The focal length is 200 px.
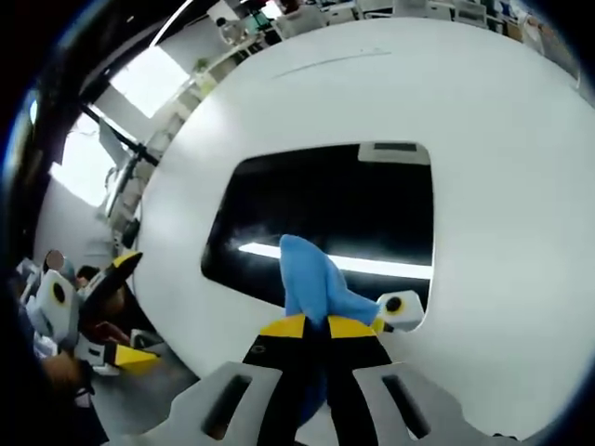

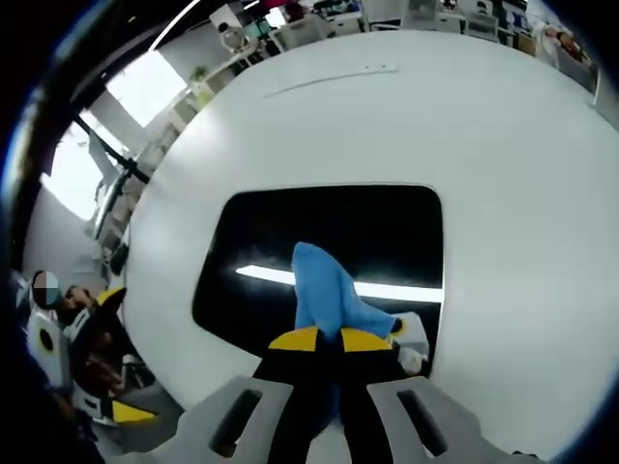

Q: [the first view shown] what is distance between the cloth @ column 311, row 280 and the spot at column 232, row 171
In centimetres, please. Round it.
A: Somewhere around 21cm.
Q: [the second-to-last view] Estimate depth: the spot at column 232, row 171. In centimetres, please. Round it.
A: Its depth is about 26cm.
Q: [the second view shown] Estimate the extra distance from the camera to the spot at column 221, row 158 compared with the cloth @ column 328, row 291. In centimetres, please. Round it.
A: 19cm more distance.
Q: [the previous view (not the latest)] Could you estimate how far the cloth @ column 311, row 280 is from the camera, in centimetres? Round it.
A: I'd estimate 12cm.
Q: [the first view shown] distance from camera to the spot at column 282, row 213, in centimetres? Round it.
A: Somewhere near 18cm.
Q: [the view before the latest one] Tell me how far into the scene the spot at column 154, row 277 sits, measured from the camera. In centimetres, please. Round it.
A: 26cm from the camera.
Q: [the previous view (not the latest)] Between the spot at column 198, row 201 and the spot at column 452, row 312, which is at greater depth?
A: I think the spot at column 198, row 201.
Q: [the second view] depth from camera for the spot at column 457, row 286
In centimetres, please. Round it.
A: 12cm or so.
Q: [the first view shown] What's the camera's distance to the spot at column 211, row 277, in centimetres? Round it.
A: Approximately 19cm.
